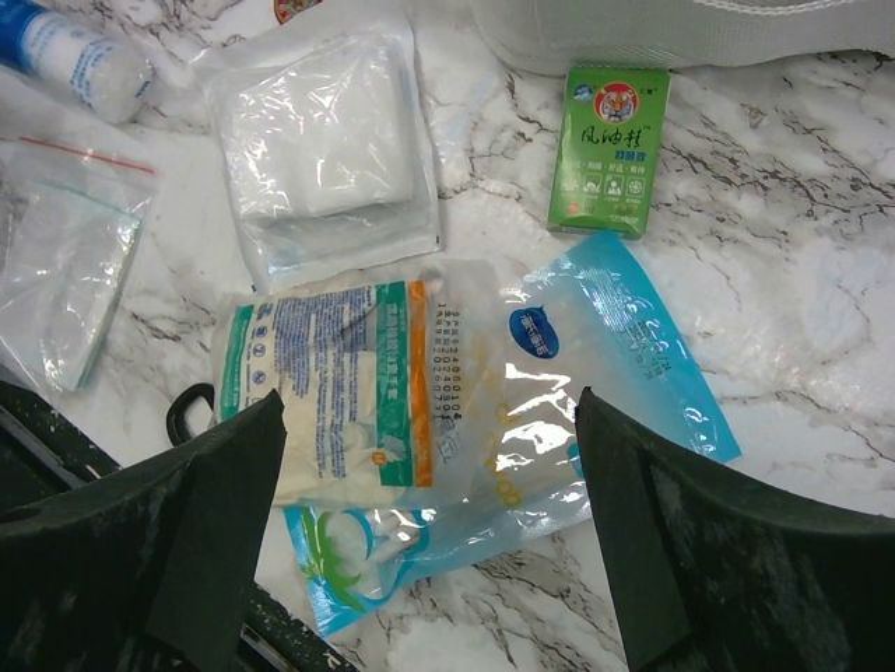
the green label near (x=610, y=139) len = 5.7 cm.
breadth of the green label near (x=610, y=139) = 3.4 cm.
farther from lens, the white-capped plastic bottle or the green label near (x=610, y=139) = The white-capped plastic bottle.
